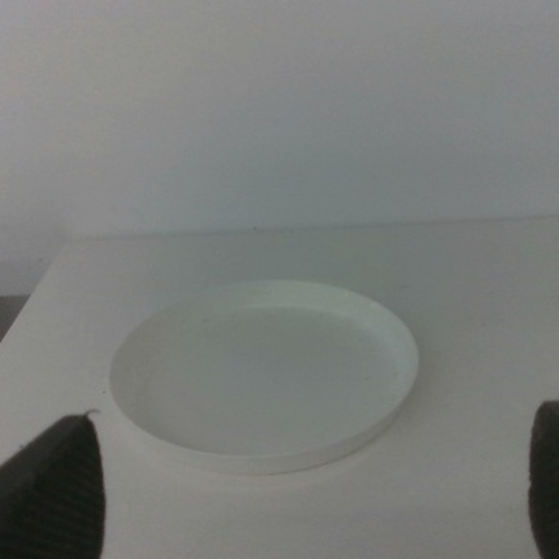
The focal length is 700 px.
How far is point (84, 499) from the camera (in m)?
0.108
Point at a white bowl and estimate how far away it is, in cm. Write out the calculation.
Pixel: (264, 373)
Opposite edges: (111, 378), (415, 378)
Span in the image = 415 - 111 = 304 px
Real span ≈ 17.7 cm
Depth = focal length · real span / span in the image = 700 · 17.7 / 304 = 40.8 cm
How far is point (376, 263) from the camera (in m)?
0.564
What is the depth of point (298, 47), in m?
0.555
